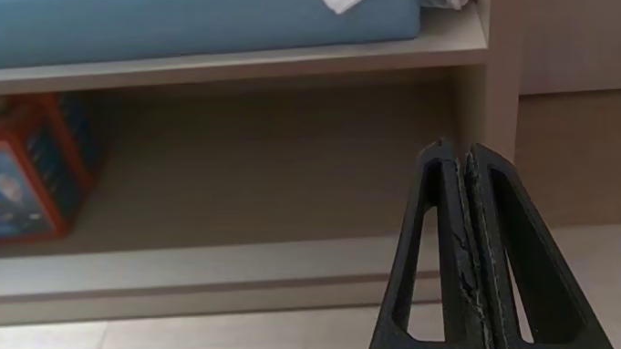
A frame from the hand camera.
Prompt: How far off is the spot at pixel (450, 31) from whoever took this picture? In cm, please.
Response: 62.9

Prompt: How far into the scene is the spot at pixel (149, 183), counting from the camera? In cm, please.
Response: 107.3

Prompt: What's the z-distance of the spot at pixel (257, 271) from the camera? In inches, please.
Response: 34.9

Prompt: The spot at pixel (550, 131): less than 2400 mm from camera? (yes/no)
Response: yes

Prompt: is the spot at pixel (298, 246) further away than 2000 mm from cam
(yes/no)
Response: no

